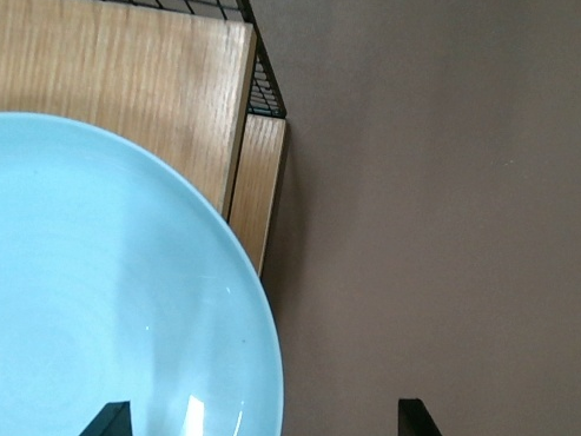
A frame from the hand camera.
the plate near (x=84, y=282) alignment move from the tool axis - 6.6 cm to the left, 4.5 cm up
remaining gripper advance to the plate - 0.8 cm
